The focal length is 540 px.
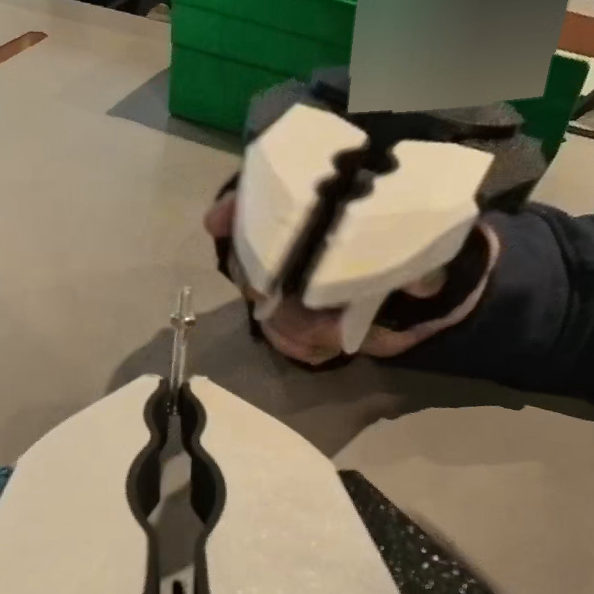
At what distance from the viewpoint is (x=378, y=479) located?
0.221 meters

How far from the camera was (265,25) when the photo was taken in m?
0.432

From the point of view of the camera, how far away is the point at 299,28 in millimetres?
429

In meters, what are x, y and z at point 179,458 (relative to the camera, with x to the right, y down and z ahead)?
(-0.046, 0.064, 0.197)

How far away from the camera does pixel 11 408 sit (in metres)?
0.190

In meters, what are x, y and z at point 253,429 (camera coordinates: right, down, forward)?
(-0.009, 0.027, 0.104)

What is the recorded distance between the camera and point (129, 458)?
3.50 inches

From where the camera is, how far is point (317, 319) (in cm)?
21.6

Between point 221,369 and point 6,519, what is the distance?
176 mm

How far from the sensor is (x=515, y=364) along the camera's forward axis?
29.3 centimetres

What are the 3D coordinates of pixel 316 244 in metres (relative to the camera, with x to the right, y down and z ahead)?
(0.003, -0.011, 0.152)

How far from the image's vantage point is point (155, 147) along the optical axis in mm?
425

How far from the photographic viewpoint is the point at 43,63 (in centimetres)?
51.0
